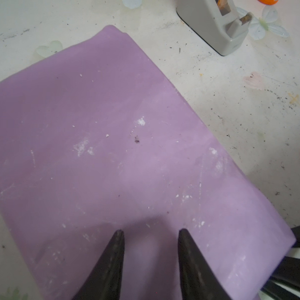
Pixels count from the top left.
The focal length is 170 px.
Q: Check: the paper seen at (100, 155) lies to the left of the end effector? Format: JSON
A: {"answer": true}
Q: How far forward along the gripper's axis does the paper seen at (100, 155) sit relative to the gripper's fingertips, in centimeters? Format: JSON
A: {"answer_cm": 3.5}
